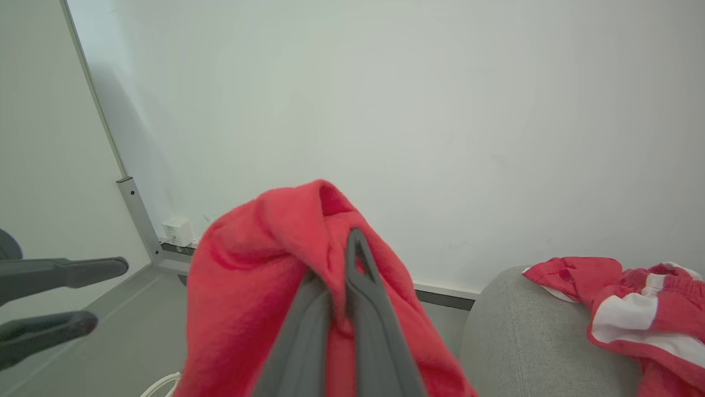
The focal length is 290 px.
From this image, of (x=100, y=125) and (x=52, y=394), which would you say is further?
(x=100, y=125)

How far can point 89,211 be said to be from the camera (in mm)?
753

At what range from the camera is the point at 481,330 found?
1.407 feet

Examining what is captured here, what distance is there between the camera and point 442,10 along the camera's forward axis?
54.9 centimetres

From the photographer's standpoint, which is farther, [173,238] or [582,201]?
[173,238]

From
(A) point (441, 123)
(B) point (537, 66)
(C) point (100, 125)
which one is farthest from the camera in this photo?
(C) point (100, 125)

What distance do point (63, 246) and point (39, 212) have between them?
0.106 metres

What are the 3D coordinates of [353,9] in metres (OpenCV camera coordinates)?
(0.002, -0.382, 0.598)

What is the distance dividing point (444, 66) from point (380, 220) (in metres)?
0.384

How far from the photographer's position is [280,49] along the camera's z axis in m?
0.682

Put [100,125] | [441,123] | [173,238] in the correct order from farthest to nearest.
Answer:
[173,238], [100,125], [441,123]

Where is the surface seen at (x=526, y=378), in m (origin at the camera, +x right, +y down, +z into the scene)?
(0.192, 0.197, 0.294)

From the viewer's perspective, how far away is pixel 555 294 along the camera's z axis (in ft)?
1.219

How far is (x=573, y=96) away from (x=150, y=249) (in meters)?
1.209

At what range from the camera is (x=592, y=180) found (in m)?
0.565

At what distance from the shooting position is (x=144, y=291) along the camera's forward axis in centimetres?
92.9

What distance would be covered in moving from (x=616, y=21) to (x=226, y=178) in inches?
38.04

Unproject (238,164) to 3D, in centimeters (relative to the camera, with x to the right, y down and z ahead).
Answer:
(-34.2, -10.3, 85.6)

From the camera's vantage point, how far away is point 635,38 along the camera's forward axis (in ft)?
1.525

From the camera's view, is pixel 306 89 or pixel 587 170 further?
pixel 306 89

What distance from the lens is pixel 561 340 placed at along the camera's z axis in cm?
31.2

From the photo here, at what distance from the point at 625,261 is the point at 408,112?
0.578m

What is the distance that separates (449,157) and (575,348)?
1.418 feet
